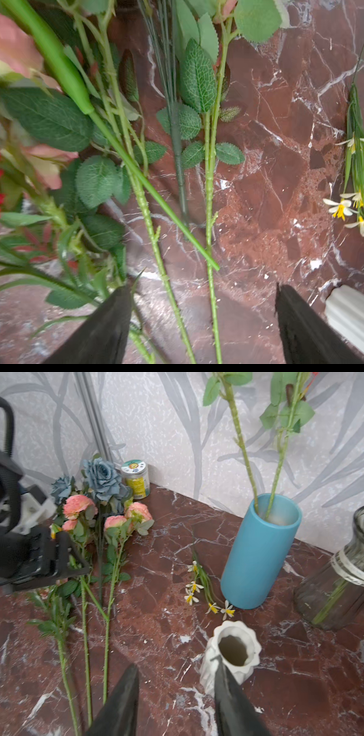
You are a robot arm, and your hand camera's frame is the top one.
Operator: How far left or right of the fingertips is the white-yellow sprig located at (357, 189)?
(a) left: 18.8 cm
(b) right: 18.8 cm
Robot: b
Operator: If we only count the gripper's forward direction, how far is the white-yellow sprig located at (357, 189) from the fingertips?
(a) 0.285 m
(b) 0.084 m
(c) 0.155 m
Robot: c
